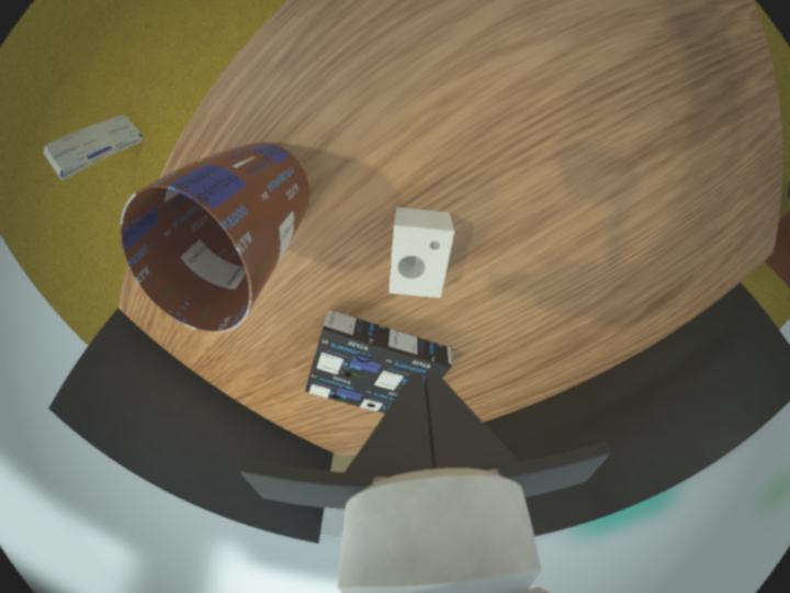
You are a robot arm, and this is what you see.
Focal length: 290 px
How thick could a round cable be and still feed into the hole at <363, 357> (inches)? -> 0.7
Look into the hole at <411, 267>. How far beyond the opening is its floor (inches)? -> 0.9
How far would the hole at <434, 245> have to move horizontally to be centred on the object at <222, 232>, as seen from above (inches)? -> 5.9
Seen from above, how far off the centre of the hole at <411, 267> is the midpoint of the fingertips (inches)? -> 0.4
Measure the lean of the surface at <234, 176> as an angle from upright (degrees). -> 1
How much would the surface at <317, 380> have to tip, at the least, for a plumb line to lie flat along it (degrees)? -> 90
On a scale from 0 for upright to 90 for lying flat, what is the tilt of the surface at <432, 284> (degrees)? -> 90
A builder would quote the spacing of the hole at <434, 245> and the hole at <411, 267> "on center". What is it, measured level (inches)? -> 1.0
